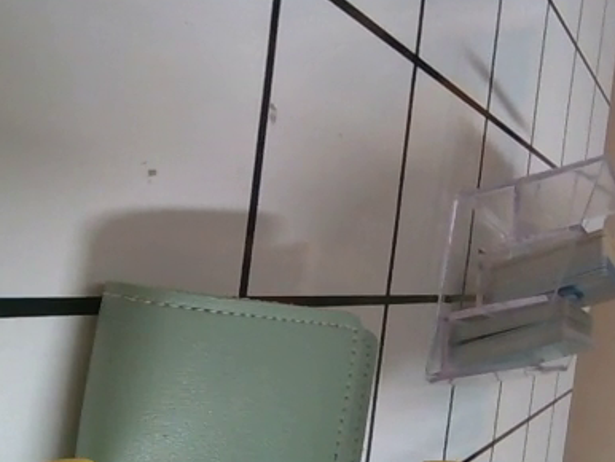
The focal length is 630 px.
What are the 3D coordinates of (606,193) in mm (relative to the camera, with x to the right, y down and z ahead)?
(144, -18, 319)

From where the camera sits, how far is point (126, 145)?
14.0 cm

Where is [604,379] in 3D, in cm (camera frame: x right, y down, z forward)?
(33.0, 16.7, 72.5)

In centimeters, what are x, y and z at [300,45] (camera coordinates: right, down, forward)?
(-0.3, -5.6, 19.5)

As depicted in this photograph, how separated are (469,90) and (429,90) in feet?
0.171

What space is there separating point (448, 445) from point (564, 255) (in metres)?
0.126

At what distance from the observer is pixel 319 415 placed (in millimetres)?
154

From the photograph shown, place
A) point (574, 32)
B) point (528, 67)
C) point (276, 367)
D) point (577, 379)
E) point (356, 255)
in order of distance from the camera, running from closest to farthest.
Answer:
1. point (276, 367)
2. point (356, 255)
3. point (528, 67)
4. point (574, 32)
5. point (577, 379)

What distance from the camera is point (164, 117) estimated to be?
149mm

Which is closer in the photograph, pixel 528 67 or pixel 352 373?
pixel 352 373

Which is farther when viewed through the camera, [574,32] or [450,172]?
[574,32]

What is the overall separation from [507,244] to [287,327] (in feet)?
0.647

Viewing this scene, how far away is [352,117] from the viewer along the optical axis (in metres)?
0.228

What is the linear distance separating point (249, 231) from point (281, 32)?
59 mm

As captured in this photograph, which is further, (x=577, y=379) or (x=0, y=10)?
(x=577, y=379)

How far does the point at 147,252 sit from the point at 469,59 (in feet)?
0.749

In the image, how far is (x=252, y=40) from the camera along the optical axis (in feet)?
0.577

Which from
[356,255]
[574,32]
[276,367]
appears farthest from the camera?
[574,32]

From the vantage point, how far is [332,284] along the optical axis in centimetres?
22.6

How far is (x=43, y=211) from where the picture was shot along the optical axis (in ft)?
0.402

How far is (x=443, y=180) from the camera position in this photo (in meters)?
0.308

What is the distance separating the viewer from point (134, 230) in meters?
0.144
